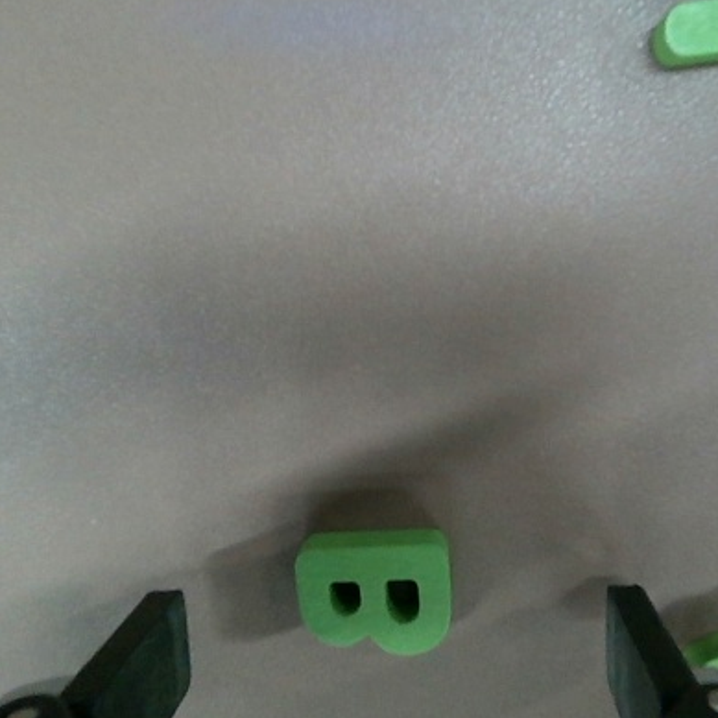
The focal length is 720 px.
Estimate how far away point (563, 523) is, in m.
0.15
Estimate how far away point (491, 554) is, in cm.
14.8
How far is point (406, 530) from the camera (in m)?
0.15
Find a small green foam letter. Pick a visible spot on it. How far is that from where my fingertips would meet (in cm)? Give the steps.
Where the fingertips would meet: pixel (397, 600), depth ≈ 16.4 cm
Small green foam letter: pixel (377, 586), depth ≈ 14.1 cm
Ahead = object depth - fingertip depth = 14.1 - 16.4 = -2.3 cm
Right of the fingertips ≈ -0.3 cm
Down from the fingertips ≈ -1.1 cm
Straight-line distance = √(ahead² + right² + down²) = √((-2.3)² + (-0.3)² + (-1.1)²) = 2.6 cm
